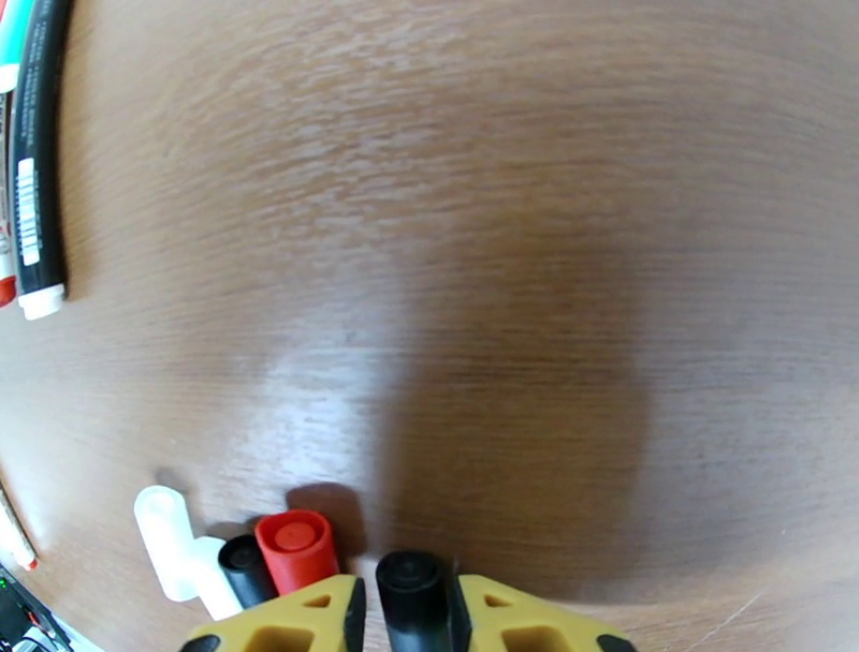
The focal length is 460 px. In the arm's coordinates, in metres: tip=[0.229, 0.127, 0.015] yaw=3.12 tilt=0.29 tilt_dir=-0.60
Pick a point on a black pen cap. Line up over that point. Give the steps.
Black pen cap: pixel (408, 577)
Spot straight below the gripper: (428, 585)
Gap right in the picture ≈ -0.004 m
Gap up in the picture ≈ 0.004 m
Picture right, in the arm's axes = (cos(yaw), sin(yaw)) = (cos(3.12), sin(3.12)) = (-1.000, 0.022)
Picture up, in the arm's axes = (-sin(yaw), cos(yaw)) = (-0.022, -1.000)
Move = gap right * picture right + gap up * picture up = -0.004 * (-1.000, 0.022) + 0.004 * (-0.022, -1.000) = (0.004, -0.004) m
Goal = tip + move = (0.229, 0.127) + (0.004, -0.004) = (0.233, 0.123) m
Length of the move = sqrt(0.004^2 + (-0.004)^2) = 0.006 m
Lined up before moving (within 0.02 m)? 0.006 < 0.02, so yes
